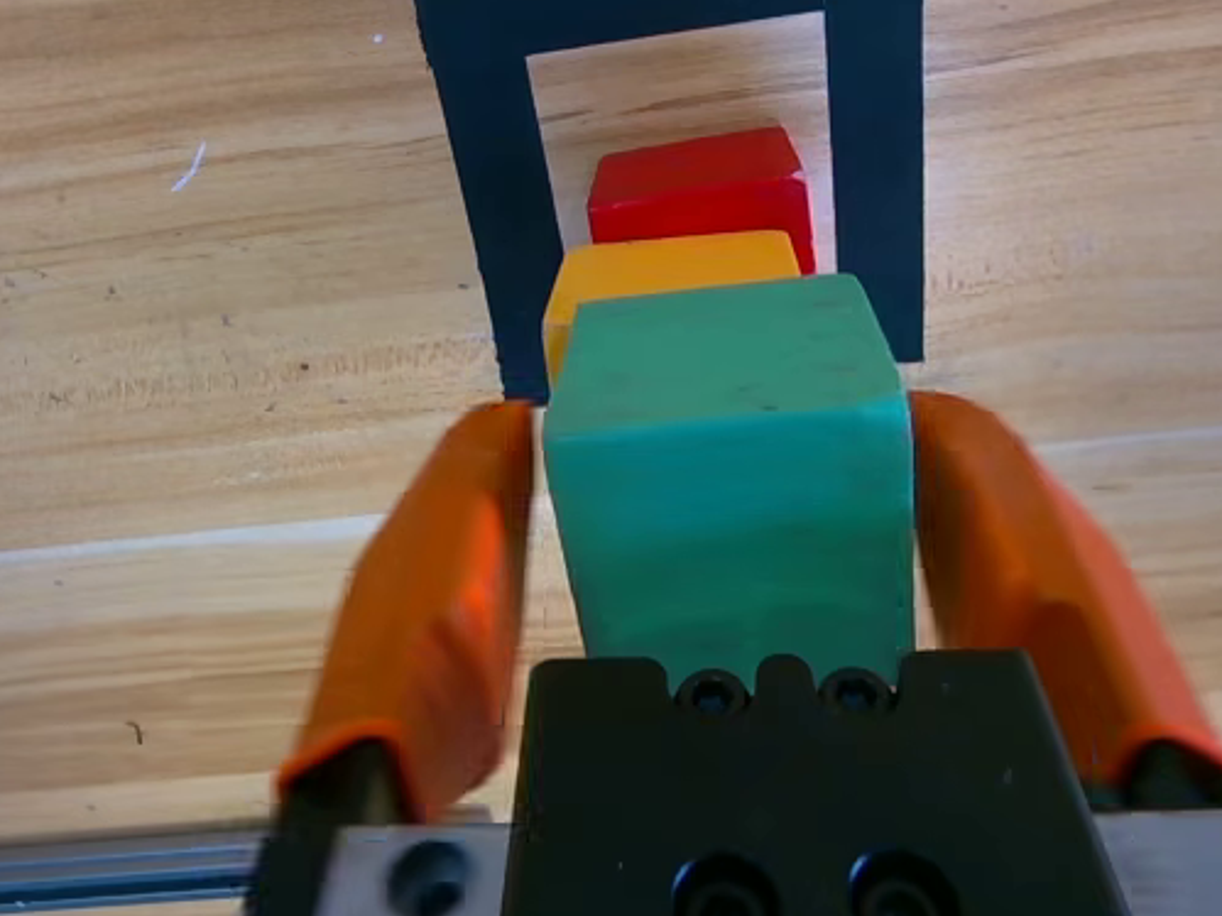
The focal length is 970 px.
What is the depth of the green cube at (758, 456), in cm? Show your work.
Real size ≈ 4.0 cm
Endpoints: (547, 469), (912, 448)
Size in pixels = √((912 - 547)² + (469 - 448)²) = 366 px
Depth = focal length × real size / size in pixels = 970 × 4.0 / 366 = 10.6 cm
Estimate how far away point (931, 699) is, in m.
0.072
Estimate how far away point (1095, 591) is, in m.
0.096
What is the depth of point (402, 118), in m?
0.207
